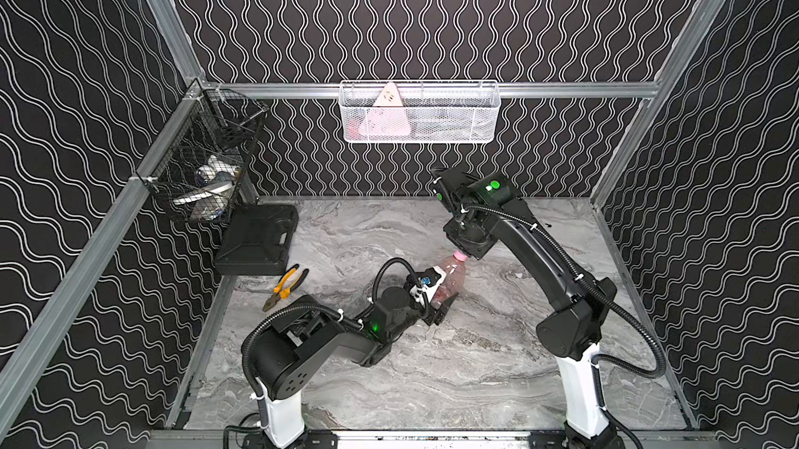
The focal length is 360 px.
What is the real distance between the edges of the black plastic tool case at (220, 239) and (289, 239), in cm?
19.1
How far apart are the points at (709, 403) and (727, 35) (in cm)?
79.1
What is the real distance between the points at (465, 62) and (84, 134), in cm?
81.5
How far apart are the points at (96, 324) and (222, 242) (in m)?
0.43
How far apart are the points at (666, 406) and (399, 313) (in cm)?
65.6
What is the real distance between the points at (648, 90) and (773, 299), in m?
0.58
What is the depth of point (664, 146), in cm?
94.7
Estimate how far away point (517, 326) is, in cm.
94.7
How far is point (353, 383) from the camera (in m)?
0.86
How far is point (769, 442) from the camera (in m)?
0.65
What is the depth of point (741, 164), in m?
0.72
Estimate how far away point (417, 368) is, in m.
0.88
